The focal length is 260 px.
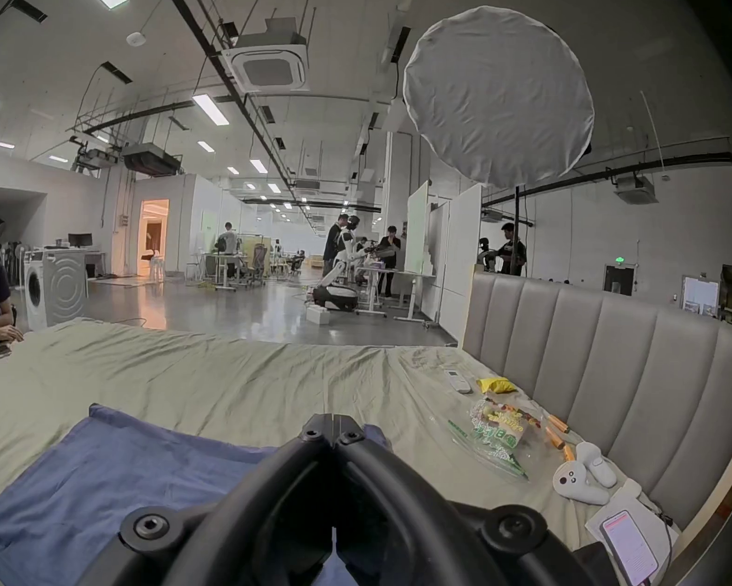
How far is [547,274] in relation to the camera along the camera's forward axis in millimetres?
6901

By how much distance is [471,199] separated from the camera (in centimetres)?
267.2

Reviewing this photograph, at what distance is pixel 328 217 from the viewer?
740.2 cm

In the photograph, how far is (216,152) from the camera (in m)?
6.287

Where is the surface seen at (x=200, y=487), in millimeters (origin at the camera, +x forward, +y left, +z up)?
(269, 240, -292)

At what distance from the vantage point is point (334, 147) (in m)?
7.219

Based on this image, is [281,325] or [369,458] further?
[281,325]

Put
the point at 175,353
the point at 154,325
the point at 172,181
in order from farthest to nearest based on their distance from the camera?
the point at 172,181, the point at 154,325, the point at 175,353

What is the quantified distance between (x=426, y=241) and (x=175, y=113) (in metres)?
6.983

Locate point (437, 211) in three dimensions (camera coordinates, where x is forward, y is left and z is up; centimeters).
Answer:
(394.0, -113.0, 126.7)

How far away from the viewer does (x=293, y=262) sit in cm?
700.3

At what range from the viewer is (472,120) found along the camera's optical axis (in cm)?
93.8

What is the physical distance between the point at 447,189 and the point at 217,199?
21.669ft

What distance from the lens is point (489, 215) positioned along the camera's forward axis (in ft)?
28.220

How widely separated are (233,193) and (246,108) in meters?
3.580

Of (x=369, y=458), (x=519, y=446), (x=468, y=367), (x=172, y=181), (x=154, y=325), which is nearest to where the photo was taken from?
(x=369, y=458)

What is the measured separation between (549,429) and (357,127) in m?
7.643

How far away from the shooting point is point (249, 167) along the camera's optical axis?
6888 mm

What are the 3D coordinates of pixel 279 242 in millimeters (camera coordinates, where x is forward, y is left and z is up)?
(6983, 2386, 1418)

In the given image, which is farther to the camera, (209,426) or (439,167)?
(439,167)

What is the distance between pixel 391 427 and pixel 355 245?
388.0 cm

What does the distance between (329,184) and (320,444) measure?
838.9 centimetres

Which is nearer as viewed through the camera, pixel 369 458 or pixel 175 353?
pixel 369 458
